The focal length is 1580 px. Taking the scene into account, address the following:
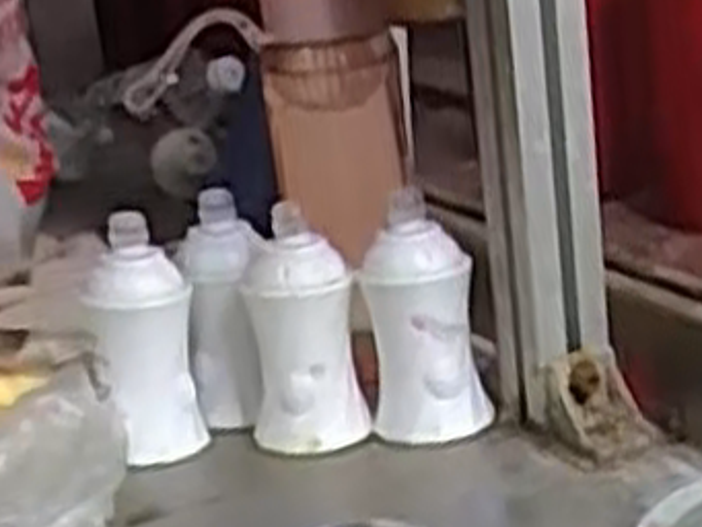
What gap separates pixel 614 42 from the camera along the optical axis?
3.486ft

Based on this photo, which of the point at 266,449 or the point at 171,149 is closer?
the point at 266,449

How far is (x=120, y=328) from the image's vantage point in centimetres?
78.3

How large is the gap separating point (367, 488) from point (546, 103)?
20.4cm

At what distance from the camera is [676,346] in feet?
2.566

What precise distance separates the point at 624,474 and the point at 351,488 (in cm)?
13.3

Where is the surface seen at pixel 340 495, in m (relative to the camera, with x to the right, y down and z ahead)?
(-0.005, 0.112, 0.761)

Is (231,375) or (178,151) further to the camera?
(178,151)

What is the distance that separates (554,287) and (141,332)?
206mm

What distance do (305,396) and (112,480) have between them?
11.6 cm

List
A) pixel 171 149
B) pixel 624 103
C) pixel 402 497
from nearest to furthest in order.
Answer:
pixel 402 497, pixel 624 103, pixel 171 149

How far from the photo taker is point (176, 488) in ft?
2.496

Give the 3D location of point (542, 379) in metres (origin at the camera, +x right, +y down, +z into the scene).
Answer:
(0.092, 0.056, 0.758)

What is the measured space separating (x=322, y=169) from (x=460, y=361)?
0.159 m

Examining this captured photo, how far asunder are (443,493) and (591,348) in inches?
3.97

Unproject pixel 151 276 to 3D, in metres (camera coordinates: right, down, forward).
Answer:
(-0.098, 0.007, 0.781)

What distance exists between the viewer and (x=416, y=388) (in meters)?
0.774

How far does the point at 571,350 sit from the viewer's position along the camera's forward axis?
0.763 metres

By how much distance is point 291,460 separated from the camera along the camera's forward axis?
30.74 inches

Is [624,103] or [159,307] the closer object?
[159,307]

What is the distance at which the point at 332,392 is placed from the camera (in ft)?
2.558

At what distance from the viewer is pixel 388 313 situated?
2.540 ft

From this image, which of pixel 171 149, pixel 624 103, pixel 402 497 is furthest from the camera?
pixel 171 149
